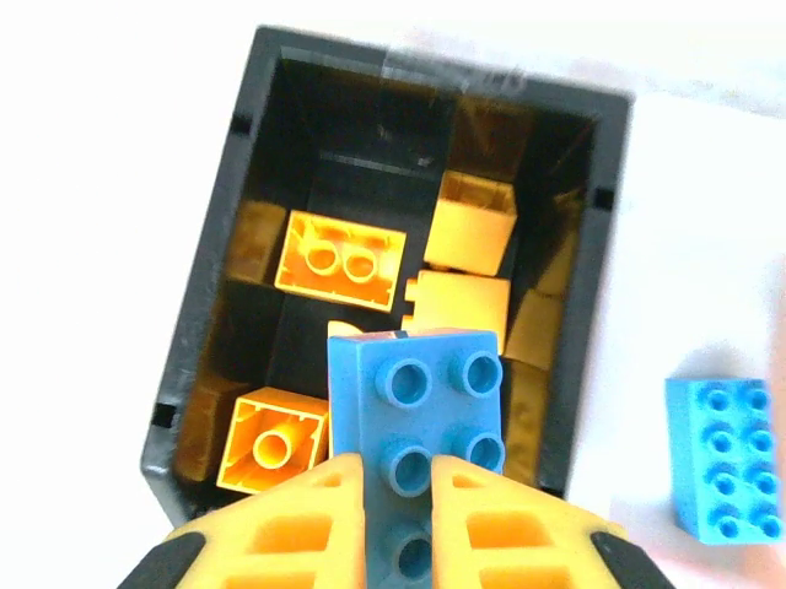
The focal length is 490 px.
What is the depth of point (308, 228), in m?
0.197
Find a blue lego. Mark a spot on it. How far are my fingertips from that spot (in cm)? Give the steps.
Where the fingertips would meet: pixel (396, 482), depth: about 9.3 cm
Blue lego: pixel (725, 479), depth: about 18.6 cm
Forward = object depth - fingertip depth = 18.6 - 9.3 = 9.3 cm
Right of the fingertips: about 12.9 cm
Down from the fingertips: about 3.5 cm
Total distance = sqrt(forward^2 + right^2 + down^2) = sqrt(9.3^2 + 12.9^2 + 3.5^2) = 16.3 cm
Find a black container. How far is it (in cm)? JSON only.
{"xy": [348, 131], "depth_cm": 19.8}
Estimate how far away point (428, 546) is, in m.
0.089
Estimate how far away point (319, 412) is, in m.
0.179
